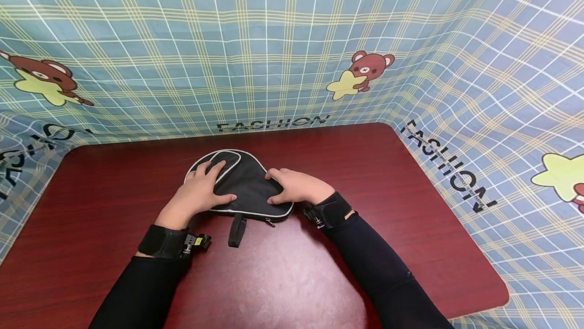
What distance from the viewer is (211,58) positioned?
0.39 m

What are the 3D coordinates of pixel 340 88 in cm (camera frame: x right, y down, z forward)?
(12.0, -21.0, 53.5)

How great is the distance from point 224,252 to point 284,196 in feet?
0.60

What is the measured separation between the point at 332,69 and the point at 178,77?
32.0cm

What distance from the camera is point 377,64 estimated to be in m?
0.49

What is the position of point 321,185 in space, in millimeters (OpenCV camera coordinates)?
(60, 48, 438)

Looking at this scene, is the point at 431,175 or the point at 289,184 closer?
the point at 289,184

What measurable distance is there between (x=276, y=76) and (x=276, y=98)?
6.7 cm

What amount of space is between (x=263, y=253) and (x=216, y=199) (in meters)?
0.16

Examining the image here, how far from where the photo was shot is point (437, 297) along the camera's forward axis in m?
0.42

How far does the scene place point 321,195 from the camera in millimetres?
422

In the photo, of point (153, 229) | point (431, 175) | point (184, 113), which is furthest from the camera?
point (431, 175)

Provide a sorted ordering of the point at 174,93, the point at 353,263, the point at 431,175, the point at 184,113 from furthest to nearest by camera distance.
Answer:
the point at 431,175 → the point at 184,113 → the point at 174,93 → the point at 353,263

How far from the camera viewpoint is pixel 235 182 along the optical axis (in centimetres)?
52.2

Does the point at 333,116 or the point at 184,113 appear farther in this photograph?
the point at 333,116

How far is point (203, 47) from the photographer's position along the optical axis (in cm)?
37.1

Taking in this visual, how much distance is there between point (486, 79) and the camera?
467mm

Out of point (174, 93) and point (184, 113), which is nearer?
point (174, 93)

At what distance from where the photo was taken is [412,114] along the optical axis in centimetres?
66.3

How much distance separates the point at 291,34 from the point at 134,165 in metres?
0.55

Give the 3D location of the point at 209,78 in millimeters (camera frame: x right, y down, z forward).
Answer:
(-165, -189, 428)

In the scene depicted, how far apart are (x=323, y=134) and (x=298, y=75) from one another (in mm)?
304

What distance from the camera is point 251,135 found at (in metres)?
0.73
